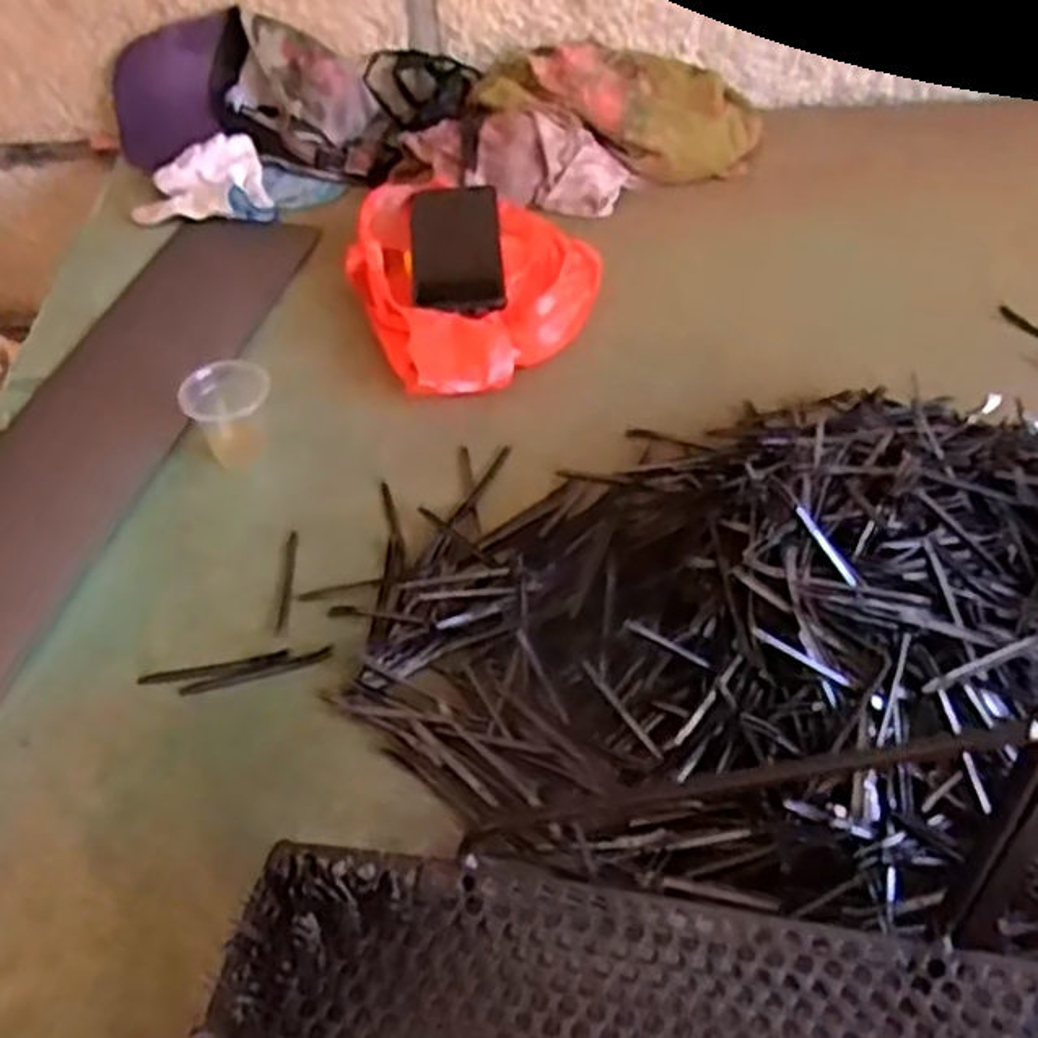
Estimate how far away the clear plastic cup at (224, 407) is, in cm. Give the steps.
Edges: (228, 359), (228, 468)
Actual size ≈ 8.1 cm
Size in the image = 468 - 359 = 109 px
Focal length ≈ 1020 px
Depth = focal length * actual size / size in the image = 1020 * 8.1 / 109 = 75.8 cm
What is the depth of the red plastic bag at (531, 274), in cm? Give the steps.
Edges: (346, 275), (603, 275)
Actual size ≈ 21.9 cm
Size in the image = 603 - 346 = 257 px
Depth = focal length * actual size / size in the image = 1020 * 21.9 / 257 = 86.9 cm
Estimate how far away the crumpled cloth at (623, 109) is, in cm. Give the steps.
Edges: (501, 59), (744, 170)
Actual size ≈ 26.1 cm
Size in the image = sqrt((744 - 501)^2 + (170 - 59)^2) = 267 px
Depth = focal length * actual size / size in the image = 1020 * 26.1 / 267 = 99.7 cm
